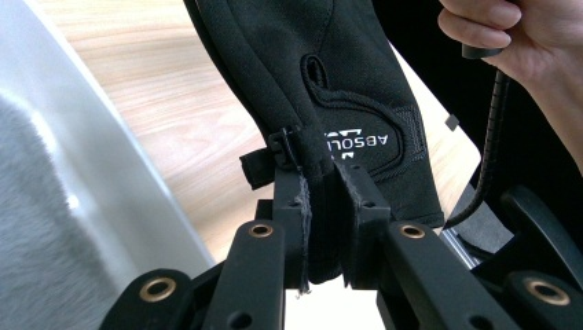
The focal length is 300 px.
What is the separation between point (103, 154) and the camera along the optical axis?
0.560ft

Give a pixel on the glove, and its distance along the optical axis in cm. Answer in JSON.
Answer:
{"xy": [358, 88], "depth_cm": 11.6}

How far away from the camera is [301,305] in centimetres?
24.6

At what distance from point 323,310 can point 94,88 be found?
0.758 ft

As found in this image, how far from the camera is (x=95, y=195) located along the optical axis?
0.643ft

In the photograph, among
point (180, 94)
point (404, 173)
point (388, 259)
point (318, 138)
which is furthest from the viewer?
point (180, 94)

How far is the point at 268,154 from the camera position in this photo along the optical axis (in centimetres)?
9.8

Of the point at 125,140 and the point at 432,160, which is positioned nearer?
the point at 125,140

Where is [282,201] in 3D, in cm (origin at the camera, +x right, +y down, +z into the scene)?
(-0.2, 0.9, 7.8)

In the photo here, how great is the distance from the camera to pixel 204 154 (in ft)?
0.872

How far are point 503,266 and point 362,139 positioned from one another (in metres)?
0.490

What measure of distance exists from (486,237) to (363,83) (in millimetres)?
1705

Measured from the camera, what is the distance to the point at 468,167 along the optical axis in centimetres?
49.4

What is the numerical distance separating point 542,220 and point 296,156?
49.3cm

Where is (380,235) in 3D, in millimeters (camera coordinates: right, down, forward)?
(22, 18, 74)

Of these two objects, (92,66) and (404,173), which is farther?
(92,66)

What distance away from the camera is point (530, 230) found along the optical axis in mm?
420

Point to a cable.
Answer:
[490, 129]

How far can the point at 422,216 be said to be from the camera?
0.469 ft
